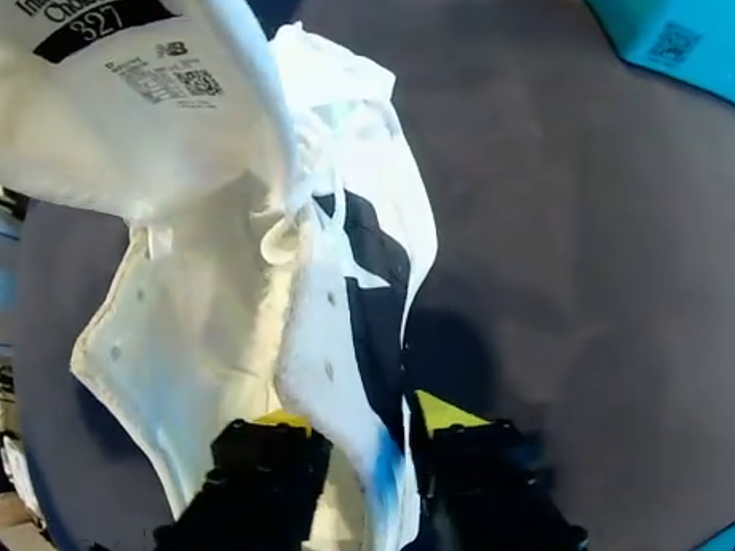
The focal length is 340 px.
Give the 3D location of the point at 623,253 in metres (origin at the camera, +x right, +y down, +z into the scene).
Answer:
(0.147, -0.012, 0.152)

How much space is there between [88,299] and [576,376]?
0.344 meters

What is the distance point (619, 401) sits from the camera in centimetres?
13.9

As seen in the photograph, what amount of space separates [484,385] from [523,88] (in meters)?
0.184

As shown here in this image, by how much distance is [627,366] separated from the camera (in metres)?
0.142

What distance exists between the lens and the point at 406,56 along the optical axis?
19.5 cm

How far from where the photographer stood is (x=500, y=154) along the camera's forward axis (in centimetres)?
17.3

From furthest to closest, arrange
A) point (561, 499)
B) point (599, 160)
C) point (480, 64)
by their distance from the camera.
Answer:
1. point (480, 64)
2. point (599, 160)
3. point (561, 499)

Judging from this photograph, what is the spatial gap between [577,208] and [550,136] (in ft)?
0.158

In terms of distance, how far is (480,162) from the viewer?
0.174 metres

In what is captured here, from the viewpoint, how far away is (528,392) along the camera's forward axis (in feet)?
0.493

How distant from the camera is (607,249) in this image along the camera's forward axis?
0.154 meters

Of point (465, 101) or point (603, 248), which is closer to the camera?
point (603, 248)

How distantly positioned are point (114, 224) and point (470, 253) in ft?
0.855

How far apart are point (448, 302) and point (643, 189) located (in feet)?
0.494

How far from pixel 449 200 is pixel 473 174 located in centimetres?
2.1

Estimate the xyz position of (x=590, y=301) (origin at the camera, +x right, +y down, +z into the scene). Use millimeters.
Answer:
(120, 14, 152)

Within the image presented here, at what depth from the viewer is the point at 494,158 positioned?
0.173 meters

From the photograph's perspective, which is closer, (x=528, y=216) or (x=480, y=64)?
(x=528, y=216)

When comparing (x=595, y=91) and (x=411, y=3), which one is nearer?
(x=595, y=91)

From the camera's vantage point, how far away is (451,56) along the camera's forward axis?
0.623ft

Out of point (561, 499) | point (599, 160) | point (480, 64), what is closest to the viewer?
point (561, 499)

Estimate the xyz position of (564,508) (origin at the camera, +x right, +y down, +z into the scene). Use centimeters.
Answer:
(11.2, 13.4, 13.3)
